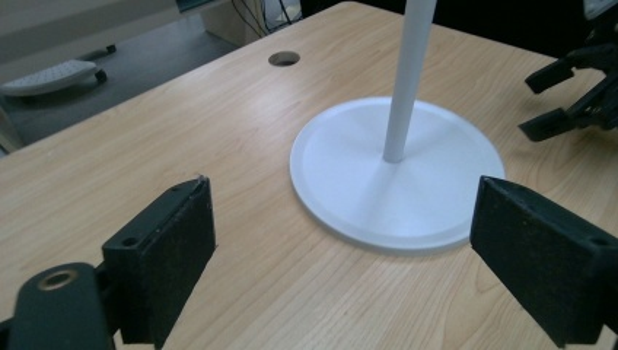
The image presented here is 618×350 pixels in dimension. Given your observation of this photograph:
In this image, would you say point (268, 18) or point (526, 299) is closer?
point (526, 299)

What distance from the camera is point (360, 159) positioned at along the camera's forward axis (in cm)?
32.1

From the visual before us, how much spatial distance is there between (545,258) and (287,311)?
0.196 m

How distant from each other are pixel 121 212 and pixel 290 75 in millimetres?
282

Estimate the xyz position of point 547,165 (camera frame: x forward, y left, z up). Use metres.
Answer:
(0.312, -0.236, 0.010)

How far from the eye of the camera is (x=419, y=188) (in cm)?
29.2

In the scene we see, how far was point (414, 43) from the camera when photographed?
0.746 feet

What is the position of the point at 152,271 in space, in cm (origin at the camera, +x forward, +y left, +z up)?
(6.6, 3.3, -2.0)

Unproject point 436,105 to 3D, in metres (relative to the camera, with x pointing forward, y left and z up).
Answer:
(0.372, -0.150, 0.082)

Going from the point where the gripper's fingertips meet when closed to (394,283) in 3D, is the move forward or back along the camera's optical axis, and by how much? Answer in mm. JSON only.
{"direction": "forward", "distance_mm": 129}

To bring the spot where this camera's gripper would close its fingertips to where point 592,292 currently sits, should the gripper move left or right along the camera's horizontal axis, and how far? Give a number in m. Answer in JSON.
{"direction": "right", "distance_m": 0.046}

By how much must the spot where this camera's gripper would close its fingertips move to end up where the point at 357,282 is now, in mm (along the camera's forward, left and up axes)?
(132, -28, -76)

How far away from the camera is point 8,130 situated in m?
1.239

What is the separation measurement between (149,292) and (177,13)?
4.998ft

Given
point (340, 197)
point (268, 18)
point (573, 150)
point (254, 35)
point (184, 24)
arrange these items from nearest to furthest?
point (340, 197), point (573, 150), point (254, 35), point (268, 18), point (184, 24)

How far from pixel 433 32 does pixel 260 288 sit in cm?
49.1

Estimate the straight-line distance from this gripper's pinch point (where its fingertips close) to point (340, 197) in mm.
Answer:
177

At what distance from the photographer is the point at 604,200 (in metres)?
0.281

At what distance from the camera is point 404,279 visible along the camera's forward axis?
0.245 metres

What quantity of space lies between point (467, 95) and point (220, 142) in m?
0.311

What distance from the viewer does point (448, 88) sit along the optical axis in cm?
41.2

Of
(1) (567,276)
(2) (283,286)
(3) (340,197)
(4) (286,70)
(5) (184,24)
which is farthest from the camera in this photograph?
(5) (184,24)

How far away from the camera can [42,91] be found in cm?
144.2

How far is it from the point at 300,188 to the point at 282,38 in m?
0.345

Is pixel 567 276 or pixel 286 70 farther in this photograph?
pixel 286 70

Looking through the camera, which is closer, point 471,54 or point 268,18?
point 471,54

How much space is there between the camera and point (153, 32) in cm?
199.2
